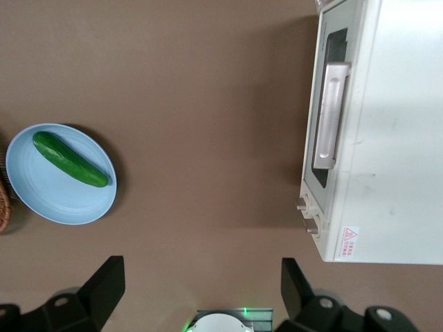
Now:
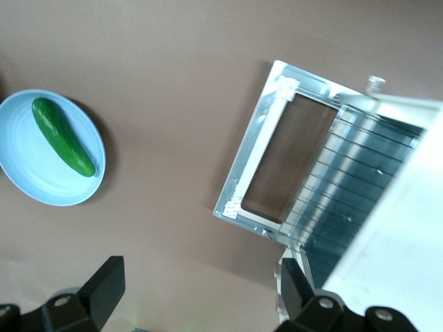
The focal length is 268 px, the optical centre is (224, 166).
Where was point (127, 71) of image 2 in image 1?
[101, 80]
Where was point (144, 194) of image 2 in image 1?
[157, 185]
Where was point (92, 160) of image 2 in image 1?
[101, 171]
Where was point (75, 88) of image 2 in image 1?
[64, 113]
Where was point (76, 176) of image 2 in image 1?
[92, 190]
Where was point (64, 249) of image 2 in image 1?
hidden
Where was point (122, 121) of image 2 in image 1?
[114, 126]
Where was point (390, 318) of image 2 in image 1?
on the gripper
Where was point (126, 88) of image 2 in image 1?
[106, 95]
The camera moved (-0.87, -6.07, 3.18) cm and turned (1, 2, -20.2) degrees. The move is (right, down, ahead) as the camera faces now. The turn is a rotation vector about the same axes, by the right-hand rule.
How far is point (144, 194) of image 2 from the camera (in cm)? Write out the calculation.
In image 1: (157, 185)
Lens distortion: small
Without the rotation = (157, 185) rotated by (-1, -2, 20.2) degrees = (144, 164)
Parallax in y = 164 − 194 = -30 px
Pixels from centre = 164 − 166 = -2 px
Depth = (focal length × move down − pixels from centre × move ahead) / parallax = (268 × (-6.07) − (-2) × 3.18) / (-30) = (-1626.76 − (-6.36)) / (-30) = -1620.4 / (-30) = 54.0 cm
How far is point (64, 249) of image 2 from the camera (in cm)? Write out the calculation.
In image 1: hidden, so can't triangulate
Depth ≈ 60.4 cm
